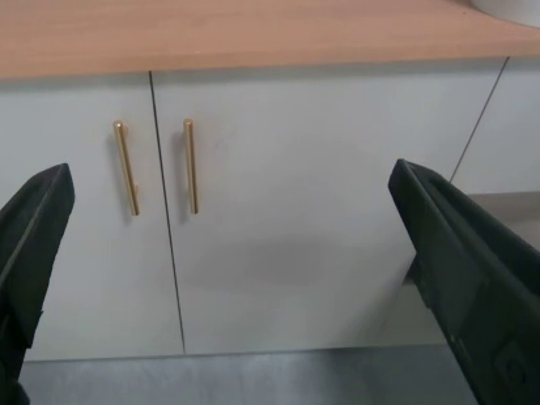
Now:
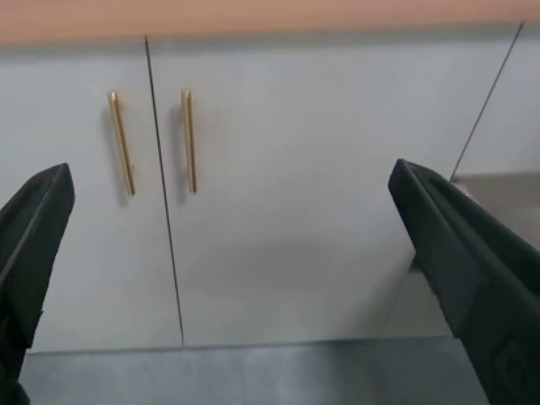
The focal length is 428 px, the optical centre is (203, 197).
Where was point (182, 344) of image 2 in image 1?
[183, 351]
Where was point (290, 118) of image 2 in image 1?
[288, 142]
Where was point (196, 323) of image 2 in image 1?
[197, 332]
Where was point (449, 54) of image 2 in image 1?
[439, 84]
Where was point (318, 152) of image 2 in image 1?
[314, 173]
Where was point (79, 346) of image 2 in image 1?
[83, 354]
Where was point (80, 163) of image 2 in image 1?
[86, 184]
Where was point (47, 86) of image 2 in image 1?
[56, 114]
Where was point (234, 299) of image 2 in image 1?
[234, 310]
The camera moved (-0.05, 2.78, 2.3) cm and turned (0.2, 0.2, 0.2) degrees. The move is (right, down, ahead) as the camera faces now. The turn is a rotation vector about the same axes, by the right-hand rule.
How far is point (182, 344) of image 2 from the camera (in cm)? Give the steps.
In image 1: (183, 351)
Lens distortion: small
Without the rotation = (183, 351) rotated by (-0.2, -0.2, -0.2) degrees = (182, 353)
Disparity in y = 353 - 344 = 9 px, too small to triangulate
Depth by eye ≈ 86.3 cm
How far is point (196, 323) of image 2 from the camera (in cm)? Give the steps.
In image 1: (197, 332)
Lens distortion: small
Without the rotation = (197, 332) rotated by (-0.2, -0.2, -0.2) degrees = (196, 334)
Disparity in y = 334 - 323 = 11 px
Pixels from centre = 334 - 197 = 137 px
Depth = (focal length · move down - pixels from centre · move ahead) / disparity = (428 · 2.78 - 137 · 2.3) / 11 = (1189.84 - 315.1) / 11 = 874.74 / 11 = 79.5 cm
